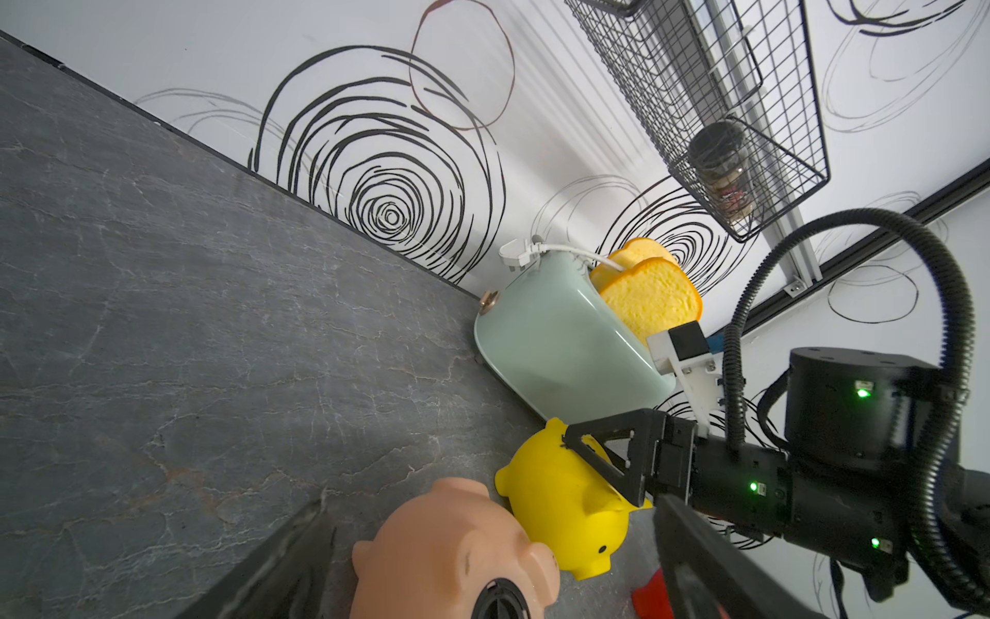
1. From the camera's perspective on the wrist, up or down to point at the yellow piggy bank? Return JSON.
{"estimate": "down"}
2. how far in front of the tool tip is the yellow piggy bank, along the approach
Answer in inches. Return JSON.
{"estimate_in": 4.7}
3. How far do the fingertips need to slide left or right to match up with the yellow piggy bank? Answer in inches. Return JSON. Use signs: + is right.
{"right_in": 2.6}
